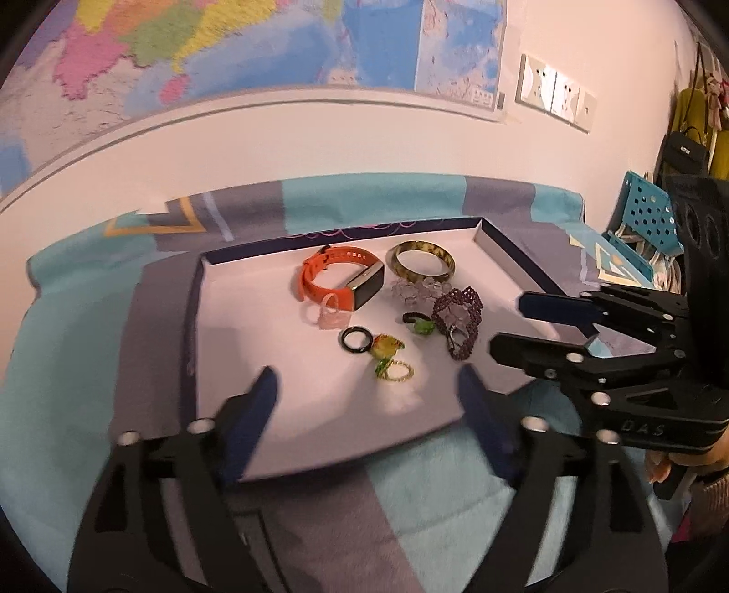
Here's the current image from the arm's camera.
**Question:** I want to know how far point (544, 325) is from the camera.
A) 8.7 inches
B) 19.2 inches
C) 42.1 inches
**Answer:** A

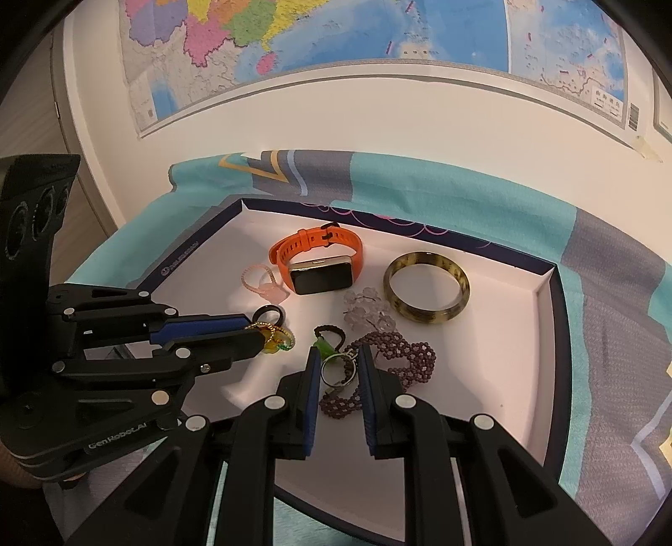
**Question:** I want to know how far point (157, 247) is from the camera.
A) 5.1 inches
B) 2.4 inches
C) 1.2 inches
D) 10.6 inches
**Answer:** D

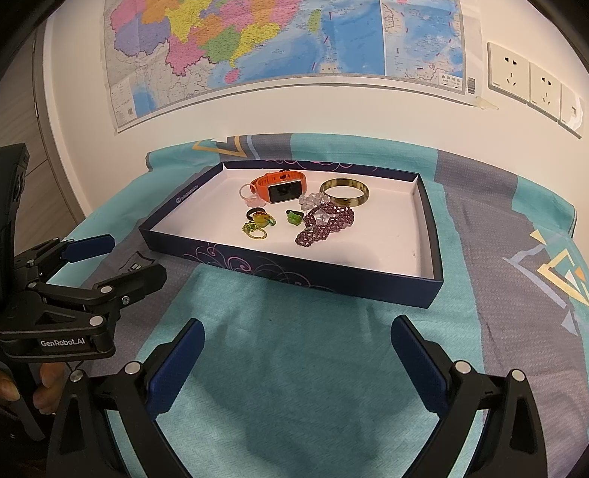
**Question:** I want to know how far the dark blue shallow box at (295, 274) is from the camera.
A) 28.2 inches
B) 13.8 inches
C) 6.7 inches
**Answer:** C

